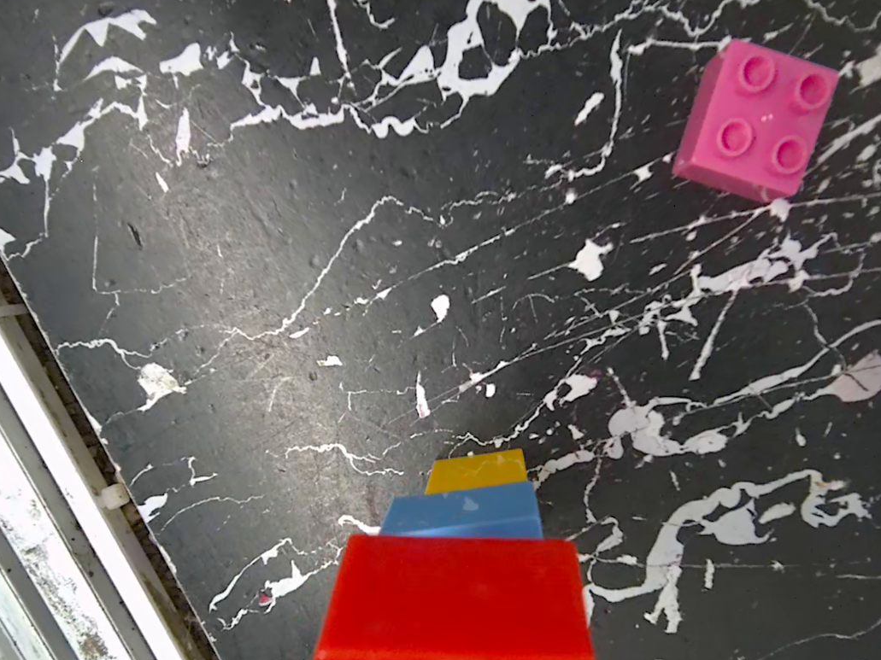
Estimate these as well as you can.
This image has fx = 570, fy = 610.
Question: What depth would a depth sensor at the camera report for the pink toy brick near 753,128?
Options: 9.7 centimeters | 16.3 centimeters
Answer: 16.3 centimeters

